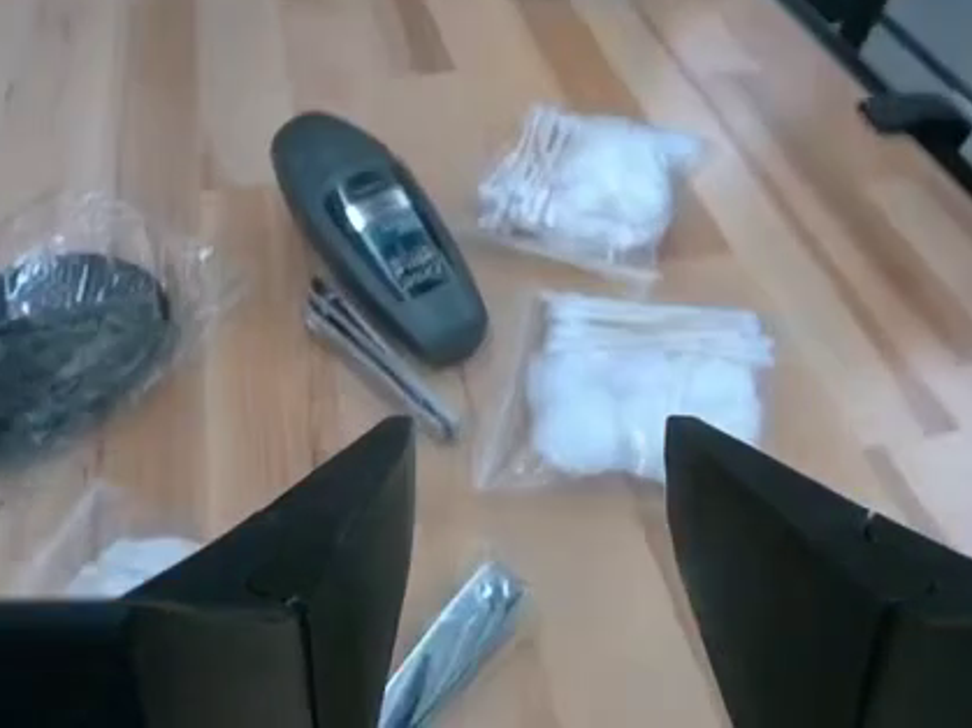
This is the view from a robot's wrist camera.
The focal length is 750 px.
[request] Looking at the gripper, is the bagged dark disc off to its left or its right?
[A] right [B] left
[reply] [B] left
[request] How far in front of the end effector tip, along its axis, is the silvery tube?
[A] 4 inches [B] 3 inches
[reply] [B] 3 inches
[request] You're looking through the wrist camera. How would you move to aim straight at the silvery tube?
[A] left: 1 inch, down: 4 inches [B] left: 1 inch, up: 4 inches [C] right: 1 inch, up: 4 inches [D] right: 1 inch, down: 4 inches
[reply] [A] left: 1 inch, down: 4 inches
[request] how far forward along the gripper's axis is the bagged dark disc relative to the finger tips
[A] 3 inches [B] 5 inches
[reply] [B] 5 inches
